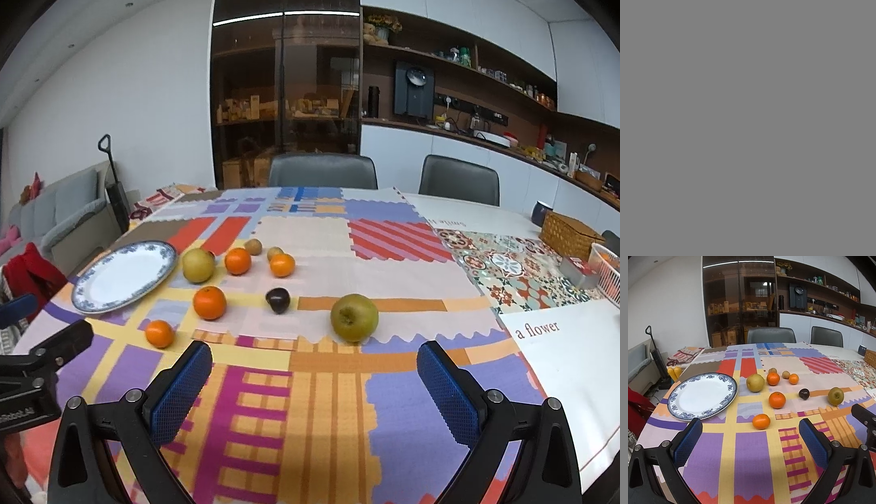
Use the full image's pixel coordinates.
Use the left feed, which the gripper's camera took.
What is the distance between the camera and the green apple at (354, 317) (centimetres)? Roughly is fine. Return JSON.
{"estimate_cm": 23}
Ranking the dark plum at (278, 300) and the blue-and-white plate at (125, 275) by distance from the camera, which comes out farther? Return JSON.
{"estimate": "blue-and-white plate"}
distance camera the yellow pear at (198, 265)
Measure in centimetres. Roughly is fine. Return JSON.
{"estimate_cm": 31}
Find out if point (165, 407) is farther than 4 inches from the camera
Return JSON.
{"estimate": false}
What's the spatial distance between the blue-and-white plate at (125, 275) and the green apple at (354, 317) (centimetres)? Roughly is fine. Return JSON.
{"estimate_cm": 37}
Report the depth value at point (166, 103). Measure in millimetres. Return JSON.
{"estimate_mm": 1364}
